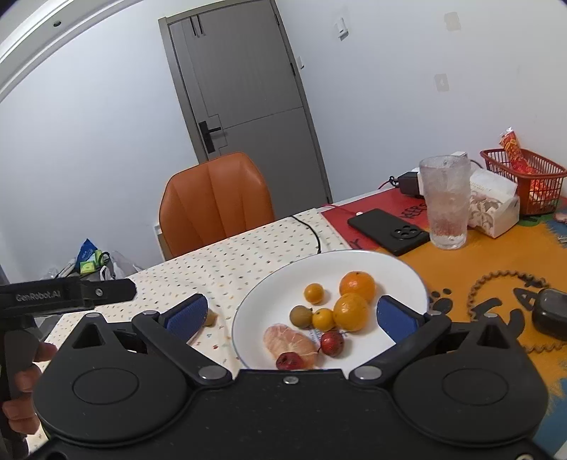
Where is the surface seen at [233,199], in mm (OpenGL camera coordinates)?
(-236, 139, -1049)

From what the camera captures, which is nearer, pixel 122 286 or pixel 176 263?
pixel 122 286

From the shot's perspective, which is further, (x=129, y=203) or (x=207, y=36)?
(x=129, y=203)

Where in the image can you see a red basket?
[522, 177]

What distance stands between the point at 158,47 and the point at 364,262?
6.780 ft

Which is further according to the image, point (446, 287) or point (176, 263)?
point (176, 263)

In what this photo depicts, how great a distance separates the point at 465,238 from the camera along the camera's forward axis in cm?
33.3

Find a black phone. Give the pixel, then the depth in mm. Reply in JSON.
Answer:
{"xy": [388, 230], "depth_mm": 427}

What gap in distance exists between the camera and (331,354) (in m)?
0.231

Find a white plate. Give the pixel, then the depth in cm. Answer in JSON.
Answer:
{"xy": [397, 272], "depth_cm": 28.4}

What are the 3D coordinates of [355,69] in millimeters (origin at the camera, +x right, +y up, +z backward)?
(293, 750, -1016)

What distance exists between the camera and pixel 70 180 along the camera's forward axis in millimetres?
1539

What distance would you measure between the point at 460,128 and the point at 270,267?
66.4 cm

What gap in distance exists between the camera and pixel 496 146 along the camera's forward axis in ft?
1.666

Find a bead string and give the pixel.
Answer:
(506, 283)

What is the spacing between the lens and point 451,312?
0.802 feet

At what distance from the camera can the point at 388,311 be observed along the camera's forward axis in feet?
0.373

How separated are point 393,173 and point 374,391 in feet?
3.862

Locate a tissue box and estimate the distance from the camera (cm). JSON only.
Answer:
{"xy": [492, 209], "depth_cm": 30.8}

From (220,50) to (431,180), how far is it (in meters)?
1.879

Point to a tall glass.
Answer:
(444, 202)

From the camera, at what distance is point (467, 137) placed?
0.599m

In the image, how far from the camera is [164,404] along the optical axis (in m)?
0.042
